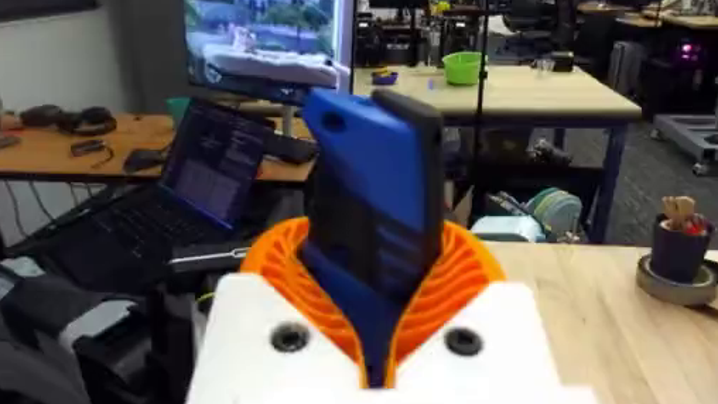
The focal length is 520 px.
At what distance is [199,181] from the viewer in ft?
3.286

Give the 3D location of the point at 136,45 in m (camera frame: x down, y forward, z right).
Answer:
(-0.946, 3.114, -1.345)

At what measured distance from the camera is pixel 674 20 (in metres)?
4.109

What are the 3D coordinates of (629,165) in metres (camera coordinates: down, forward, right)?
(-0.248, 3.538, 1.855)

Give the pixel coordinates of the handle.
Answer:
(375,216)

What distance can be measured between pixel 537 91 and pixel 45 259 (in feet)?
6.919

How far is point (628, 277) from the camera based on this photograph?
0.799 meters

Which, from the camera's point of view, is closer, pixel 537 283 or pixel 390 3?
pixel 537 283

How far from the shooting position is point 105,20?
10.274 ft

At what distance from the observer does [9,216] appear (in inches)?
98.90

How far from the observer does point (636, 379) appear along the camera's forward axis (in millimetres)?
605

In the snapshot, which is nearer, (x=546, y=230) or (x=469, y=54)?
(x=546, y=230)

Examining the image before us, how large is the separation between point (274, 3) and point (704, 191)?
2.905 m

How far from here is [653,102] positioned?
4.479 meters

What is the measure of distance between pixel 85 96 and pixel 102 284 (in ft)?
8.308

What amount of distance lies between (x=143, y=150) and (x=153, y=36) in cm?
176.1

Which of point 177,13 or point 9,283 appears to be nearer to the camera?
point 9,283

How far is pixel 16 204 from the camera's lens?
2.551 meters
